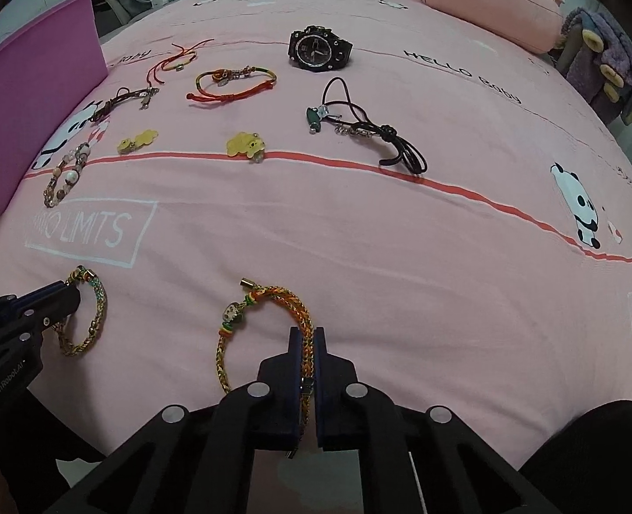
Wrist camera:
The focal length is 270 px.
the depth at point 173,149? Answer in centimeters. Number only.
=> 16.2
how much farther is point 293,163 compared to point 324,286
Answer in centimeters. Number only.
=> 3.0
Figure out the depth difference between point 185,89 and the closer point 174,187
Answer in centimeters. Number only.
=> 5.8
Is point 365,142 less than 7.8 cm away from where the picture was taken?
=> no
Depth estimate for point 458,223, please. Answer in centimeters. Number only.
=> 14.1
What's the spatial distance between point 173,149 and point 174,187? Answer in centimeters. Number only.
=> 4.0
